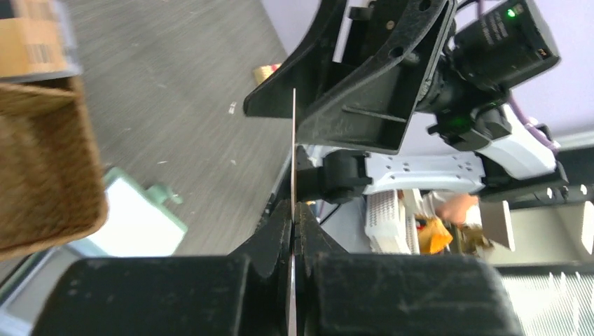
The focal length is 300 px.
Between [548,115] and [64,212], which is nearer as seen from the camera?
[64,212]

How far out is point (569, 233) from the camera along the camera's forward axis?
4.025 meters

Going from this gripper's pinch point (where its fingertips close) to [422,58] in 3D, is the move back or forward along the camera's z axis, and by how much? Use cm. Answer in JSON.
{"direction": "forward", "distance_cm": 3.9}

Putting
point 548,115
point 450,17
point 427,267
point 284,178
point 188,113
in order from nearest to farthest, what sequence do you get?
point 427,267, point 450,17, point 188,113, point 284,178, point 548,115

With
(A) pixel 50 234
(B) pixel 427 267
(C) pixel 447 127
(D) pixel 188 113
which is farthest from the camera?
(D) pixel 188 113

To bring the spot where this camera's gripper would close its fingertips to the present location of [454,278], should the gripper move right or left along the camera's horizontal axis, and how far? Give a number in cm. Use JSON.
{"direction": "right", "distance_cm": 2.0}

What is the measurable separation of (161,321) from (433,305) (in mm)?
27

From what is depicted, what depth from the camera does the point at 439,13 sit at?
0.176 m

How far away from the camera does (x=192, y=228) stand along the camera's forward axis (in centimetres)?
36.5

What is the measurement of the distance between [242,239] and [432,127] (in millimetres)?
293

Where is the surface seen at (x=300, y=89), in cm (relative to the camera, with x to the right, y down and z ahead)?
(0.2, -6.1, 23.4)

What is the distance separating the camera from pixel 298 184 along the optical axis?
0.563 meters

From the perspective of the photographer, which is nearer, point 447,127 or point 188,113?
point 447,127

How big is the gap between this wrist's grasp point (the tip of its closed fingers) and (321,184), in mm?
383

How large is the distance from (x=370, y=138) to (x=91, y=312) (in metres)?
0.194

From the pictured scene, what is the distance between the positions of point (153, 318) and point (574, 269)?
4.011 meters

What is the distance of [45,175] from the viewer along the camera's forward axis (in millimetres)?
243

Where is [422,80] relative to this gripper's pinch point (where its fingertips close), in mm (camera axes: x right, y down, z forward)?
(82, -74, 41)

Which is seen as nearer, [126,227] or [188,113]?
[126,227]

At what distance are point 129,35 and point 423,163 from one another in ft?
1.494

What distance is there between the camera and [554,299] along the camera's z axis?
2853 mm

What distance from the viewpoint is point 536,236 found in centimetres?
416.2

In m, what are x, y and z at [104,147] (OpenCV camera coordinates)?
(-0.186, -0.021, 0.291)

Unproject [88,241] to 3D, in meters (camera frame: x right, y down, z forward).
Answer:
(-0.177, 0.061, 0.254)

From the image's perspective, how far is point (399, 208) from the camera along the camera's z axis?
2.841ft

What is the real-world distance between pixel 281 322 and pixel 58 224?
263 millimetres

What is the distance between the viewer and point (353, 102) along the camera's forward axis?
18.6 cm
